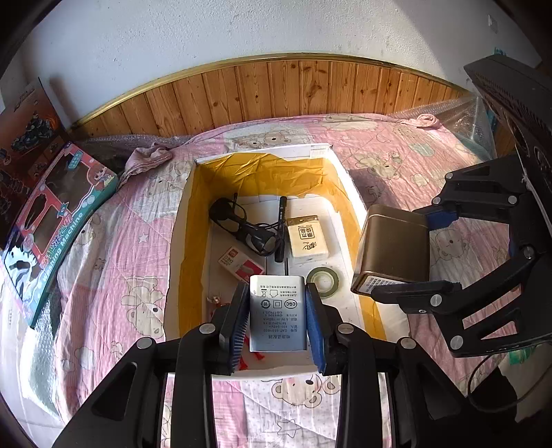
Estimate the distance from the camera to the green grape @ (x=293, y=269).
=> This photo doesn't show any green grape.
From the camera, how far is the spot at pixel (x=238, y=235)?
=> 358 millimeters.
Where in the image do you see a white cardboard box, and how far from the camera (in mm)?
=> (x=342, y=173), 280 millimeters
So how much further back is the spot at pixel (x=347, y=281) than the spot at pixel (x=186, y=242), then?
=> 42 millimeters.
